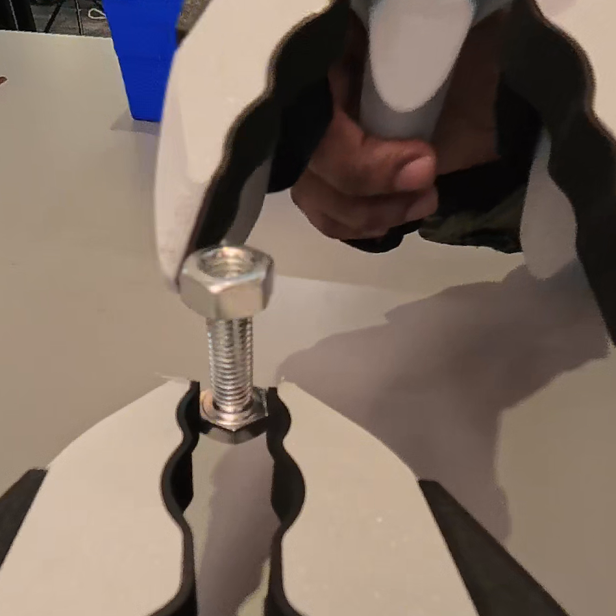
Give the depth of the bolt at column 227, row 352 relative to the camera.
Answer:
11.0 centimetres
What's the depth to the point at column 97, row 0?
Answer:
361.2 centimetres
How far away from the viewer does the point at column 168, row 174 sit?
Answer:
11.6 centimetres
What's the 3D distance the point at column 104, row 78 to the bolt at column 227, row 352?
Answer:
57.9 centimetres
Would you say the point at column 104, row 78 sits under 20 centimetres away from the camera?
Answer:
no
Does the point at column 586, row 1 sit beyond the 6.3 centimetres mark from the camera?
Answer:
yes
